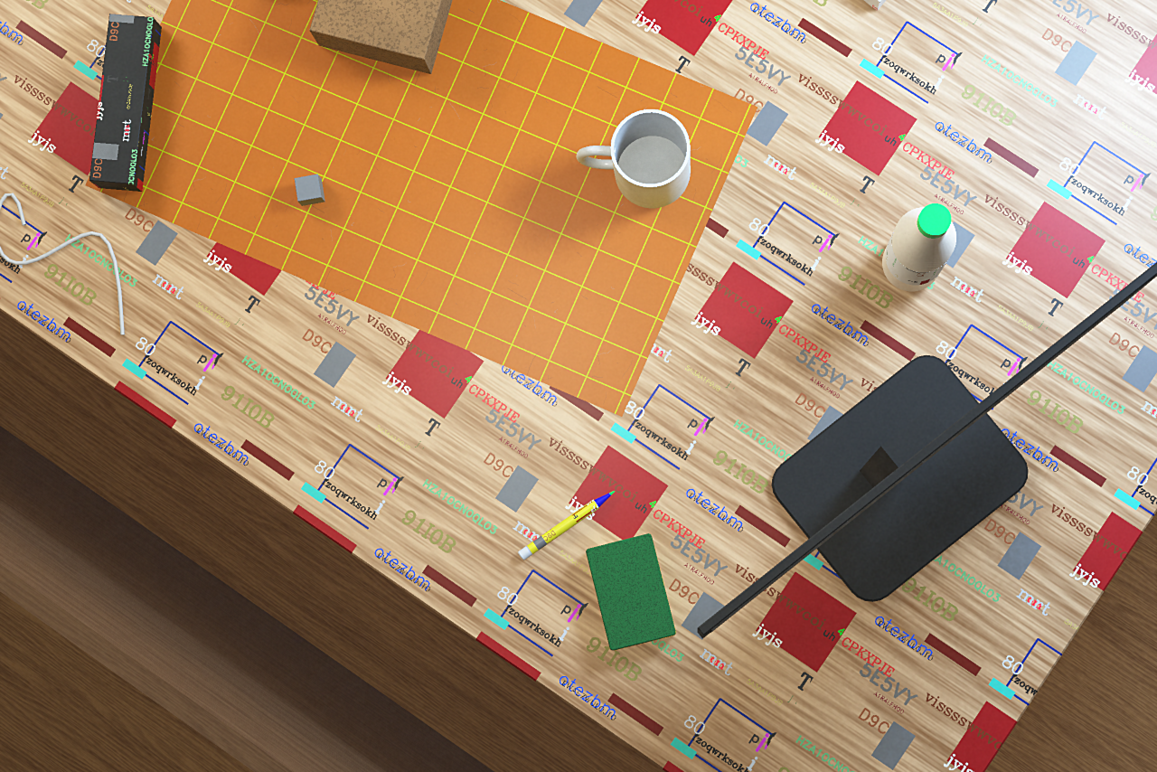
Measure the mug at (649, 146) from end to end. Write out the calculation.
Actual size ≈ 8.9 cm
Edge pixels: (618, 187), (673, 116)
Size in pixels = √((673 - 618)² + (187 - 116)²) = 90 px
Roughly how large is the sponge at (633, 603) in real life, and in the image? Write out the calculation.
Actual size ≈ 10.3 cm
Edge pixels: (618, 541), (643, 642)
Size in pixels = √((643 - 618)² + (642 - 541)²) = 104 px
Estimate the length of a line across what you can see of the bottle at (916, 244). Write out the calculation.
Actual size ≈ 5.7 cm
Edge pixels: (893, 233), (947, 260)
Size in pixels = √((947 - 893)² + (260 - 233)²) = 60 px
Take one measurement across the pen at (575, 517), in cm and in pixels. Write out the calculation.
Actual size ≈ 11.4 cm
Edge pixels: (521, 555), (614, 491)
Size in pixels = √((614 - 521)² + (555 - 491)²) = 113 px
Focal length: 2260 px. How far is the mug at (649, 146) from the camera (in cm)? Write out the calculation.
Distance from the camera = focal length × actual size / size in pixels = 2260 × 8.9 / 90 = 223.5 cm
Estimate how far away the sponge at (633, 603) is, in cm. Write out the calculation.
Distance from the camera = focal length × actual size / size in pixels = 2260 × 10.3 / 104 = 223.8 cm
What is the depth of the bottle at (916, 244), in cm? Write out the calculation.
Distance from the camera = focal length × actual size / size in pixels = 2260 × 5.7 / 60 = 214.7 cm
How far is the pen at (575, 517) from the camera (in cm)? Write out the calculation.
Distance from the camera = focal length × actual size / size in pixels = 2260 × 11.4 / 113 = 228.0 cm
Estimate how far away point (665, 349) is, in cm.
231.7
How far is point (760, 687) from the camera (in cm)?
227.1
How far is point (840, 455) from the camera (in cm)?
228.4
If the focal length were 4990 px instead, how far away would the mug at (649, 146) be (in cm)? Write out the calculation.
Distance from the camera = focal length × actual size / size in pixels = 4990 × 8.9 / 90 = 493.5 cm
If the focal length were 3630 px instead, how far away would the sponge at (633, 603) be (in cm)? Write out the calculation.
Distance from the camera = focal length × actual size / size in pixels = 3630 × 10.3 / 104 = 359.5 cm
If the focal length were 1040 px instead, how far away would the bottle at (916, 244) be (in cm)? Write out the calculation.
Distance from the camera = focal length × actual size / size in pixels = 1040 × 5.7 / 60 = 98.8 cm
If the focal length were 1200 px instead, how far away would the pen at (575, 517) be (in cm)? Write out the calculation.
Distance from the camera = focal length × actual size / size in pixels = 1200 × 11.4 / 113 = 121.1 cm
